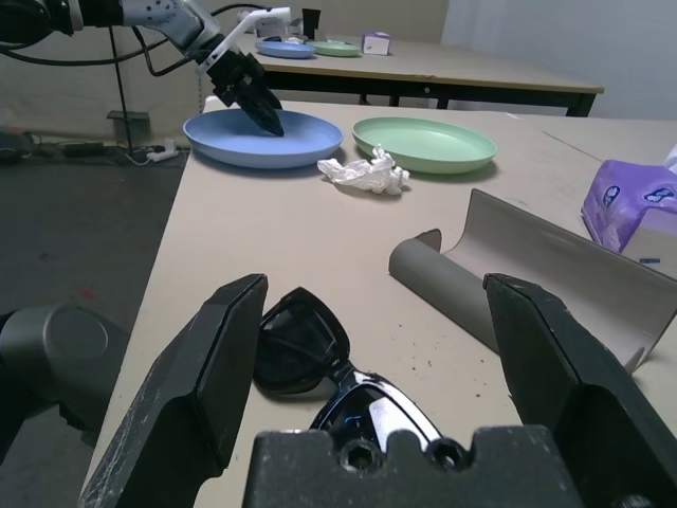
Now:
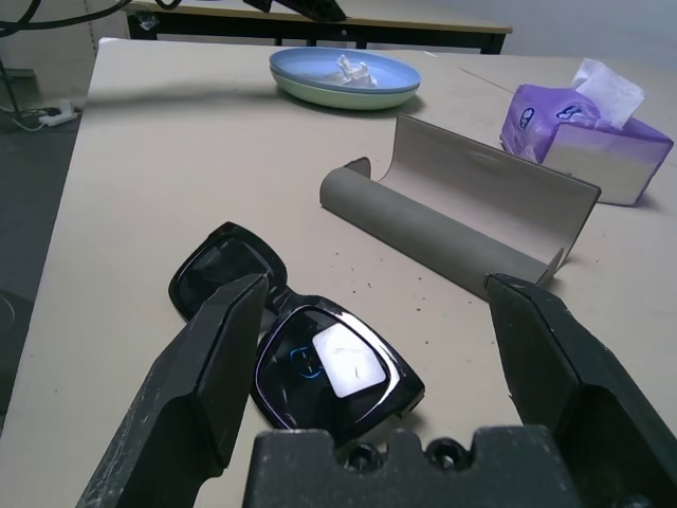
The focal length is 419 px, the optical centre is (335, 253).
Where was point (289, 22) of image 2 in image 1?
[373, 80]
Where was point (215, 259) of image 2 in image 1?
[284, 321]
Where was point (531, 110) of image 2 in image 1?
[616, 189]
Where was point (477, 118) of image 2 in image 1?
[558, 187]
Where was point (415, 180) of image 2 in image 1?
[485, 254]
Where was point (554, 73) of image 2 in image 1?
[650, 139]
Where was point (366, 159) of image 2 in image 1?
[438, 230]
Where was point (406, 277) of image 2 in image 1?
[468, 358]
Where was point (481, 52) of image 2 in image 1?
[567, 113]
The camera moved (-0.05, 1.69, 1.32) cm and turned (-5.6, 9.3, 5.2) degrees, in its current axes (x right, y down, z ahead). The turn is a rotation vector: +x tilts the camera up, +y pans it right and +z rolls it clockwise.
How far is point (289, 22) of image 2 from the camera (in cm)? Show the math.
Same point in image 1: (373, 80)
Lens distortion: small
With the camera's turn undone = (373, 80) rotated by (5.6, -9.3, -5.2) degrees = (286, 30)
Disparity in y = 30 - 22 = 8 px, too small to triangulate
Estimated depth ≈ 115.0 cm
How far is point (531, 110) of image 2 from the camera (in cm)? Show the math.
Same point in image 1: (616, 189)
Lens distortion: small
With the camera's turn undone = (616, 189) rotated by (5.6, -9.3, -5.2) degrees = (523, 133)
Disparity in y = 133 - 110 = 23 px
Pixels from centre = 133 - 253 = -120 px
Depth = (focal length × move down - pixels from centre × move ahead) / disparity = (419 × 1.69 - (-120) × 1.32) / 23 = (708.11 - (-158.4)) / 23 = 866.51 / 23 = 37.7 cm
